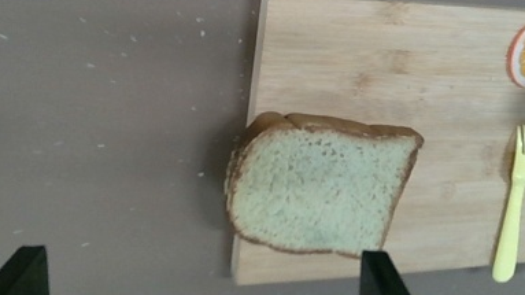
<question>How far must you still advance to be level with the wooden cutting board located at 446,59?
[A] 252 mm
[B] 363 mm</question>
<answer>A</answer>
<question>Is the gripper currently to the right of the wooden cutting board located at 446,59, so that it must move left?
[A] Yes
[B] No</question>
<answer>B</answer>
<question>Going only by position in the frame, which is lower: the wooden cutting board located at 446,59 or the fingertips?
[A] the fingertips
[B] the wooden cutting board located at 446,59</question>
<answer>A</answer>
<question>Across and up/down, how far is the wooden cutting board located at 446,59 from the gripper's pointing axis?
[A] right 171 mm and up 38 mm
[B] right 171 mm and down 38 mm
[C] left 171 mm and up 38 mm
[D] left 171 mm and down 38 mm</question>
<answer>A</answer>
